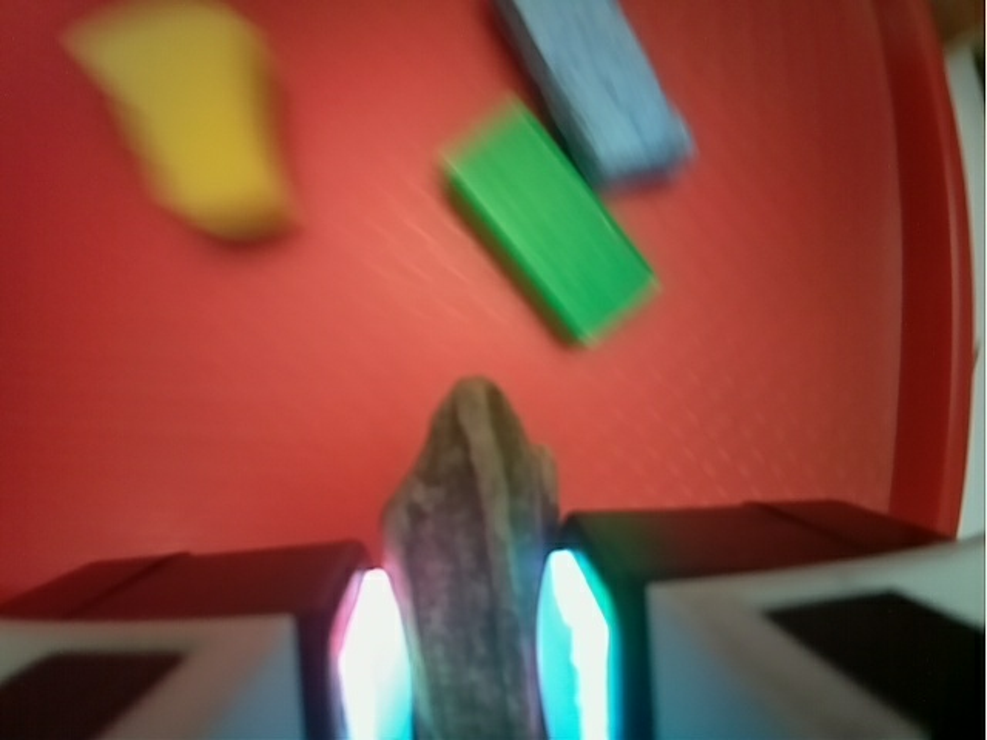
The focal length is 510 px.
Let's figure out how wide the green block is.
Measured across, the green block comes to 3.0 cm.

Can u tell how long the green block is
Judging from the image, the green block is about 6.1 cm long.

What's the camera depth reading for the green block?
The z-distance from the camera to the green block is 13.3 cm.

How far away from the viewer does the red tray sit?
The distance between the camera and the red tray comes out to 14.7 cm.

